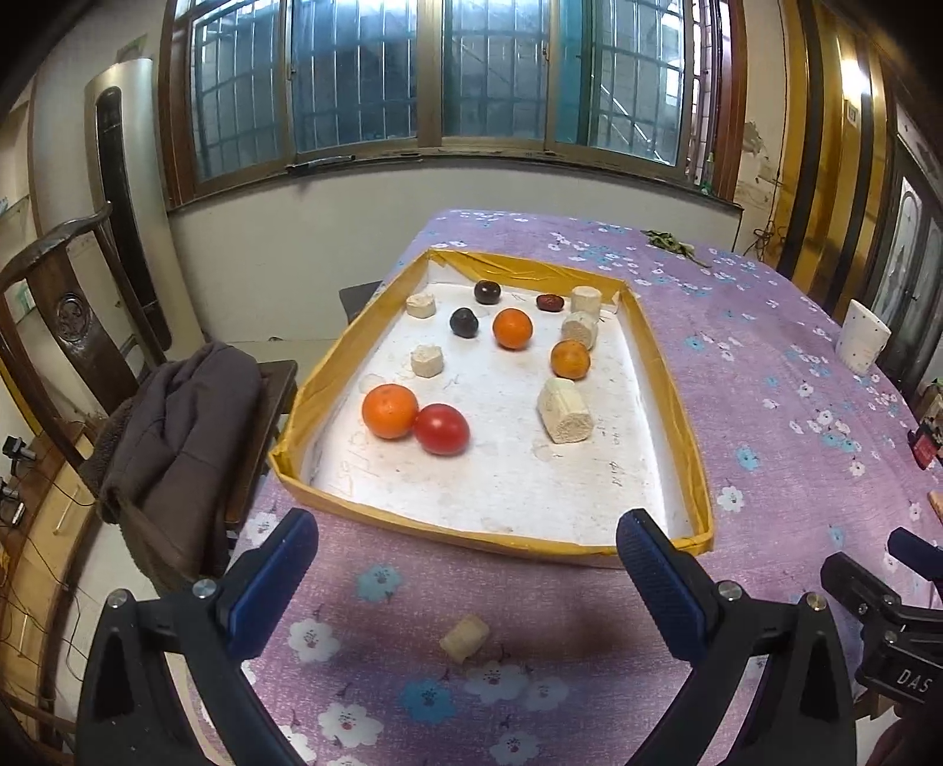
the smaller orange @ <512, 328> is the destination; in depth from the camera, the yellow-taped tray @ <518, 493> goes farther
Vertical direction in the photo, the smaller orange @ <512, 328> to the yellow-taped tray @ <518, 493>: down.
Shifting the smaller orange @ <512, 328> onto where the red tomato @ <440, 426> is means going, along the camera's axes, 52 millimetres to the left, 74 millimetres down and 87 millimetres back.
